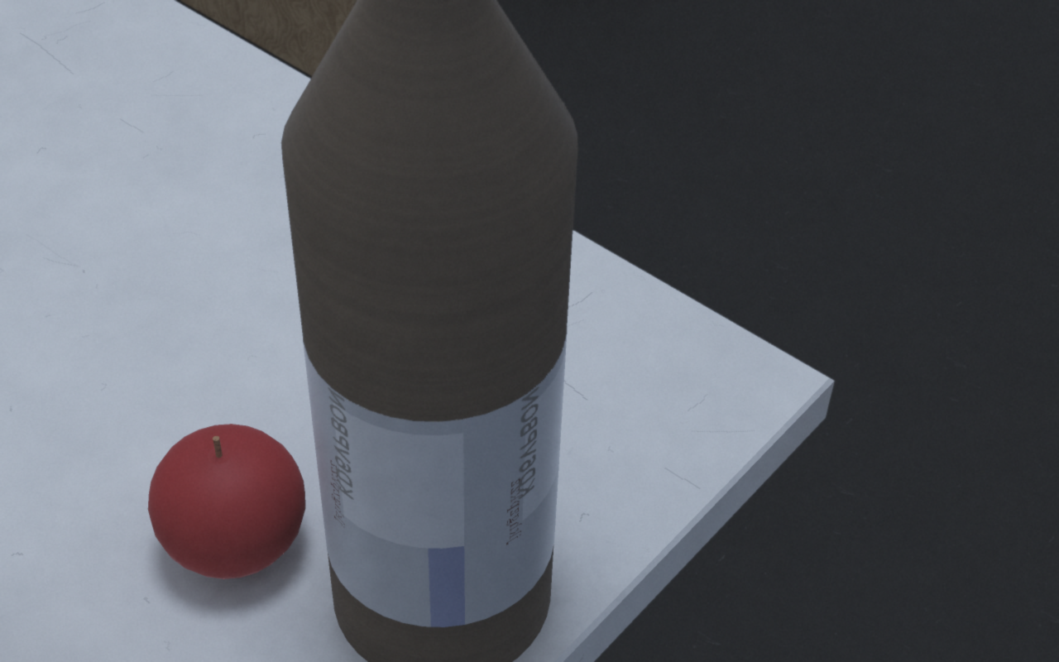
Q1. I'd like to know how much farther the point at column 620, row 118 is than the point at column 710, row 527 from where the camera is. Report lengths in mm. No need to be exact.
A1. about 1307 mm

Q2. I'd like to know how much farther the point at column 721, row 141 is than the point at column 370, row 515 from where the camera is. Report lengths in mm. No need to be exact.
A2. about 1425 mm

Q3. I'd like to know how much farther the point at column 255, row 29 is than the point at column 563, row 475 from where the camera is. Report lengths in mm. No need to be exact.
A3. about 1379 mm

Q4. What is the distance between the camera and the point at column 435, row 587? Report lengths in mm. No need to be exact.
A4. about 553 mm

